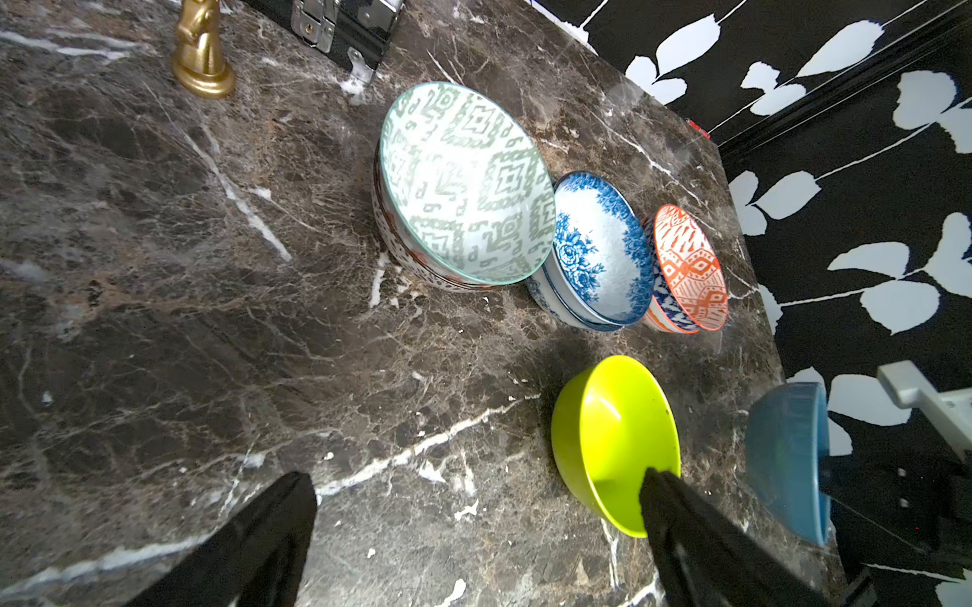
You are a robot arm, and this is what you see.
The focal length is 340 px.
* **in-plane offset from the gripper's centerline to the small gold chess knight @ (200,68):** 15 cm left and 11 cm up
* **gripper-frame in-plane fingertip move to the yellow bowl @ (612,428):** 11 cm right and 14 cm down
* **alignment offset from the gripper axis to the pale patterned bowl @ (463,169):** 1 cm left and 5 cm up
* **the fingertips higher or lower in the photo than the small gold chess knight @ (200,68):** lower
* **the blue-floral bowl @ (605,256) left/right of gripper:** right
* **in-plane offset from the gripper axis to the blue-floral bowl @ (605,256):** 12 cm right and 2 cm down
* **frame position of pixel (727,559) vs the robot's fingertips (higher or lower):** lower
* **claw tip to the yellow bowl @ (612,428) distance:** 23 cm
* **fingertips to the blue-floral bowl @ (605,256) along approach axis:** 23 cm
